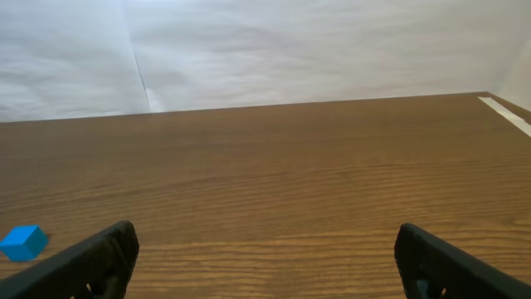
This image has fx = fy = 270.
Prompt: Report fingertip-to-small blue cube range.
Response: Roughly 329 mm.

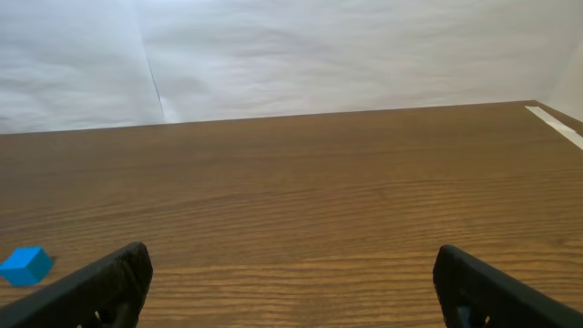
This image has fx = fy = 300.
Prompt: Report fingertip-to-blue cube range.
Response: Roughly 329 mm.

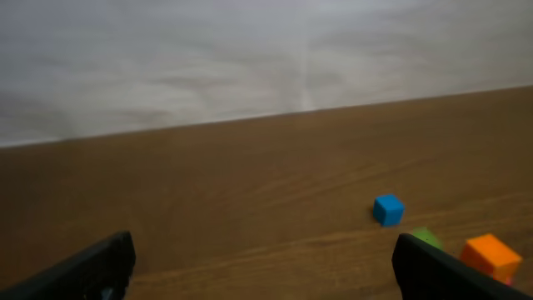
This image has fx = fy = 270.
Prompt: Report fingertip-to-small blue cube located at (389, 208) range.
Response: Roughly 287 mm.

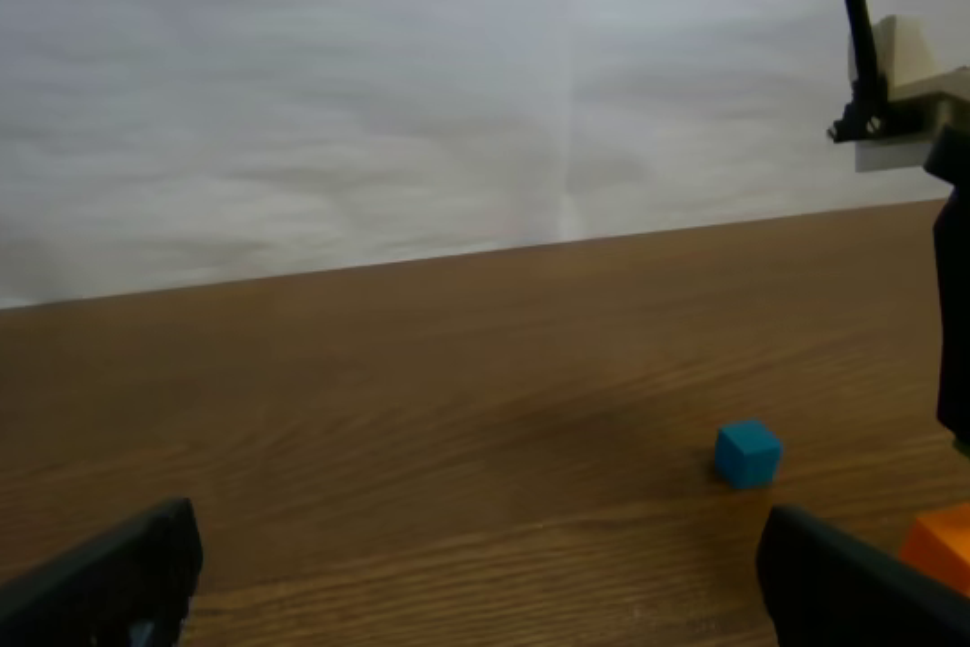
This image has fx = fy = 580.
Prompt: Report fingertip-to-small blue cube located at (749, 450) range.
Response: Roughly 286 mm.

